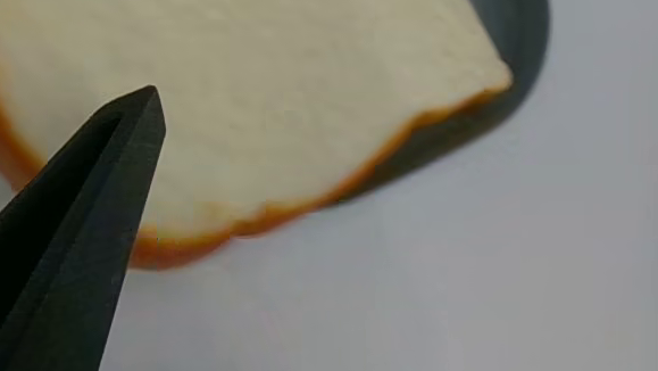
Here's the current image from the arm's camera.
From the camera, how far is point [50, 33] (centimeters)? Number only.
15.3

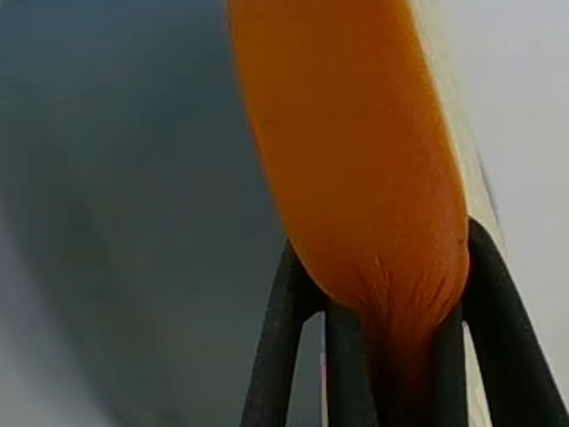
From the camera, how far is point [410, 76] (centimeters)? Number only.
11.1

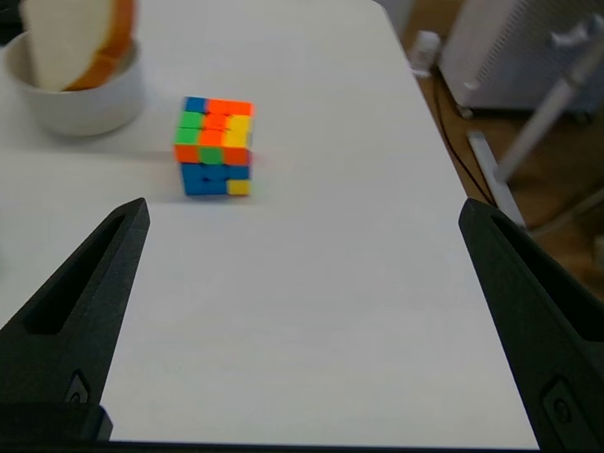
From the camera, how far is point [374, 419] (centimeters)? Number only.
25.9

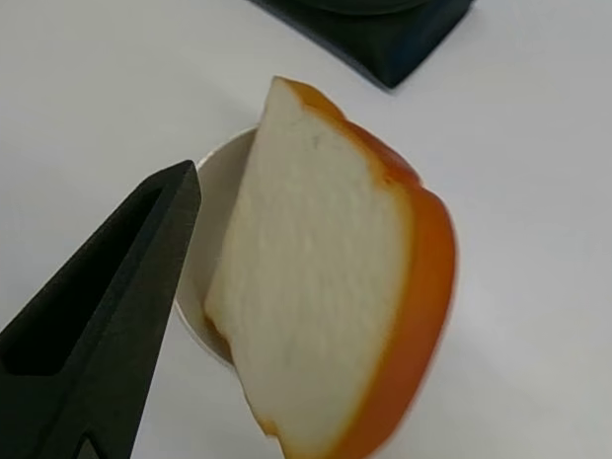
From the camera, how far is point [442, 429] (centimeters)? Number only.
31.2

